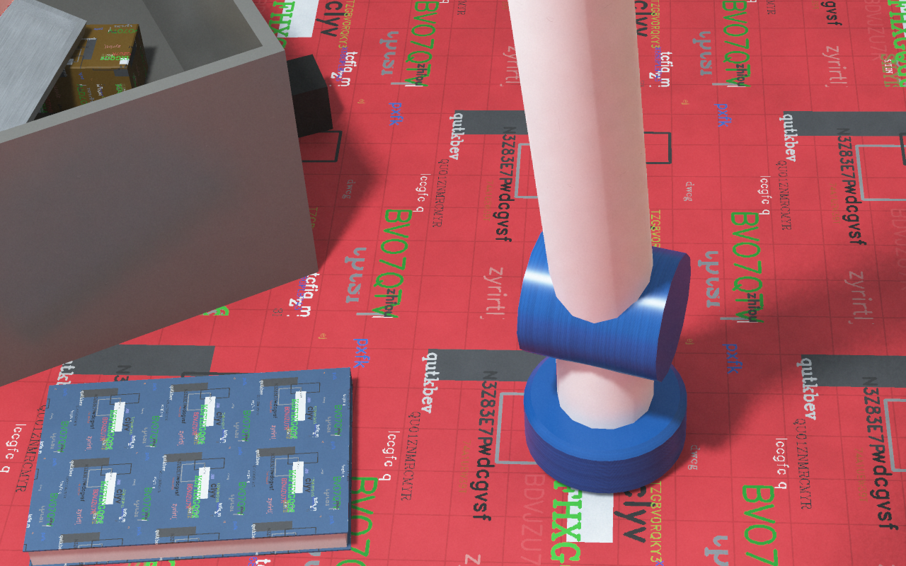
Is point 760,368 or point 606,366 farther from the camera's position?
point 760,368

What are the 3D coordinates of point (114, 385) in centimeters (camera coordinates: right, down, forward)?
(-19.1, 5.8, 108.2)

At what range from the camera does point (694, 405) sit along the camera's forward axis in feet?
3.503

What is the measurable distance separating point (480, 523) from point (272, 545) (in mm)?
111

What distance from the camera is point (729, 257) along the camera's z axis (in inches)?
45.21

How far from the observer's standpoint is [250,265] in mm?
1132

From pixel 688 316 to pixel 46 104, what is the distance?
0.456 metres

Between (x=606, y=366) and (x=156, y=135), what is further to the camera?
(x=156, y=135)

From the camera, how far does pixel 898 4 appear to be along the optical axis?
1.310 meters

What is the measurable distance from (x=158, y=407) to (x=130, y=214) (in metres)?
0.108

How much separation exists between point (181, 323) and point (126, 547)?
17.3 cm

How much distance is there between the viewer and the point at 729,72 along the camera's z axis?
1.270 meters

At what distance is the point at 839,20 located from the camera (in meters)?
1.301

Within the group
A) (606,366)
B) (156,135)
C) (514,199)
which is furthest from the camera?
(514,199)

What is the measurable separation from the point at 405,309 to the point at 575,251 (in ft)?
0.813

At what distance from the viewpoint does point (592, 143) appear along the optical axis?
83.1 centimetres

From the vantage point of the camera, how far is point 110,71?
4.091 ft

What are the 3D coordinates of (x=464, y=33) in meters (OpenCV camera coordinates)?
(0.008, -0.171, 1.315)

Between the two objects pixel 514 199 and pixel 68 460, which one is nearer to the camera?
pixel 68 460

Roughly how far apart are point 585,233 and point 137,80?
19.07 inches

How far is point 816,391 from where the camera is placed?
3.510ft

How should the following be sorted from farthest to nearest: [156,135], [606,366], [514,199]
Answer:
[514,199] → [156,135] → [606,366]

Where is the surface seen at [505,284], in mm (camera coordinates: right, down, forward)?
(31, 1, 1143)
